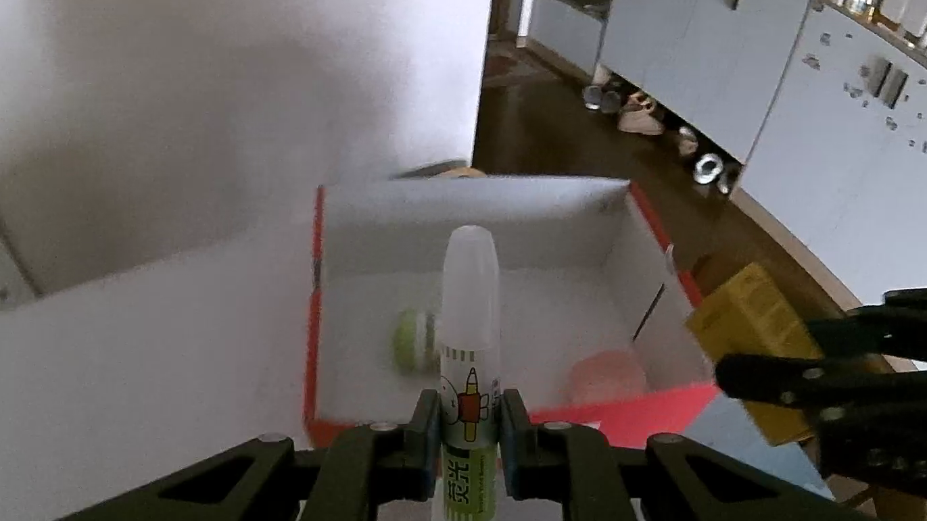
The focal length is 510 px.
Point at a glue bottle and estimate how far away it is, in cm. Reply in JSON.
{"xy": [469, 345], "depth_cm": 12.0}
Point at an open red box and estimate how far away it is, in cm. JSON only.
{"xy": [616, 413], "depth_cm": 29.0}
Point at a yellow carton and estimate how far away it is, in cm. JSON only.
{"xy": [755, 328], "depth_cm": 15.6}
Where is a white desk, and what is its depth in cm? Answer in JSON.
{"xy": [103, 359], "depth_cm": 35.8}
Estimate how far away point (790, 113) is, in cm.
151.5
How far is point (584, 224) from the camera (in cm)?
45.1
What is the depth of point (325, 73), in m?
1.01
